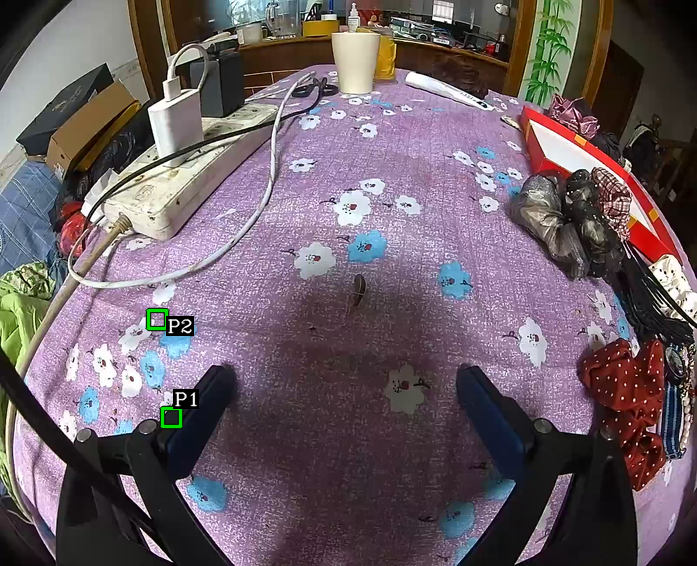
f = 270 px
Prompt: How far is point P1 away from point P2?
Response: As the crow flies, point P1 to point P2 is 8.1 cm.

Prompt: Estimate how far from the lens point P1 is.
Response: Looking through the camera, point P1 is about 6.6 cm away.

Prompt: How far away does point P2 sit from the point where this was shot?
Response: The range from the camera to point P2 is 12.3 cm.

